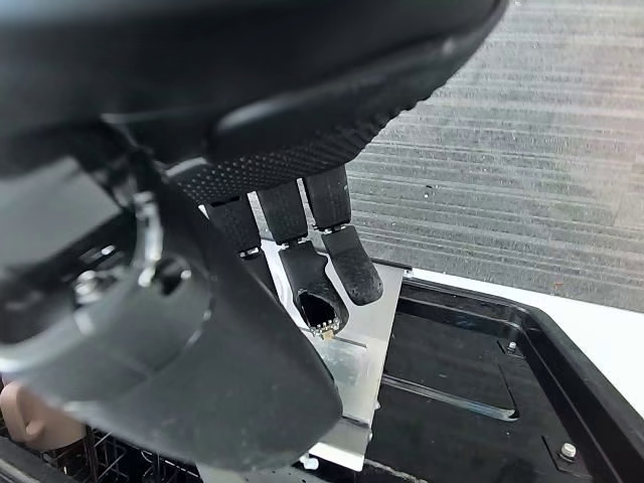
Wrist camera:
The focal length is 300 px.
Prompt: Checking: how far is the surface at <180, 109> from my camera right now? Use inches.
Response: 2.0

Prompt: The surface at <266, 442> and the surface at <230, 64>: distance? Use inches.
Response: 3.1

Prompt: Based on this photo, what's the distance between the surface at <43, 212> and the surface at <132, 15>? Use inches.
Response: 1.1

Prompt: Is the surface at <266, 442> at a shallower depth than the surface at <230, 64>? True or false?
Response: false

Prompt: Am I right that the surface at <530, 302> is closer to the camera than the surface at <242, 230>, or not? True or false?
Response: false

